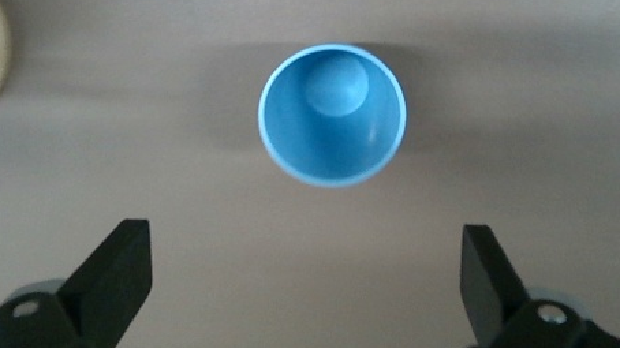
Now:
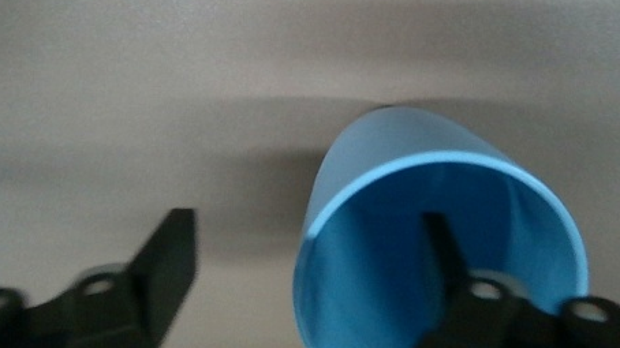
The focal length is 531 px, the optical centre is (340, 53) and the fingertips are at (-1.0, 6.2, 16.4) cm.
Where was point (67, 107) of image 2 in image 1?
[136, 52]
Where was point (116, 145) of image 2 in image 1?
[166, 75]
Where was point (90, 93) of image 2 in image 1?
[150, 43]
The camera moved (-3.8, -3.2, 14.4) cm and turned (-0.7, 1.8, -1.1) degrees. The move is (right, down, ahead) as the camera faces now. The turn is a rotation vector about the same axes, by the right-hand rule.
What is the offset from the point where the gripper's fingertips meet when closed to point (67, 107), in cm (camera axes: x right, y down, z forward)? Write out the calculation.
In image 1: (136, 52)
Lens distortion: small
Corrected for the turn = (136, 52) rotated by (0.7, -1.8, 1.1) degrees = (117, 41)
Parallax in y = 41 - 107 = -66 px
Pixels from centre = 41 - 53 = -12 px
Depth = (focal length × move down - pixels from centre × move ahead) / parallax = (531 × (-3.2) - (-12) × 14.4) / (-66) = (-1699.2 - (-172.8)) / (-66) = -1526.4 / (-66) = 23.1 cm
Right of the camera = (x - centre x) × depth / focal length = (67 - 340) × 23.1 / 531 = -11.9 cm
Down from the camera = (y - centre y) × depth / focal length = (107 - 53) × 23.1 / 531 = 2.3 cm
From the fingertips = (right, down, depth) - fingertips = (-11.9, 2.3, 23.1) - (-1.0, 6.2, 16.4) = (-10.9, -3.9, 6.7) cm
Would the fingertips close on that exact spot? no
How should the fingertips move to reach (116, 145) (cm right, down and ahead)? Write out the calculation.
In image 1: (166, 75)
Lens distortion: small
Corrected for the turn = (166, 75) rotated by (0.7, -1.8, 1.1) degrees = (147, 65)
Parallax in y = 65 - 145 = -80 px
Pixels from centre = 65 - 53 = 12 px
Depth = (focal length × move down - pixels from centre × move ahead) / parallax = (531 × (-3.2) - 12 × 14.4) / (-80) = (-1699.2 - 172.8) / (-80) = -1872 / (-80) = 23.4 cm
Right of the camera = (x - centre x) × depth / focal length = (116 - 340) × 23.4 / 531 = -9.9 cm
Down from the camera = (y - centre y) × depth / focal length = (145 - 53) × 23.4 / 531 = 4.1 cm
From the fingertips = (right, down, depth) - fingertips = (-9.9, 4.1, 23.4) - (-1.0, 6.2, 16.4) = (-8.9, -2.1, 7.0) cm
Would the fingertips close on that exact spot? no
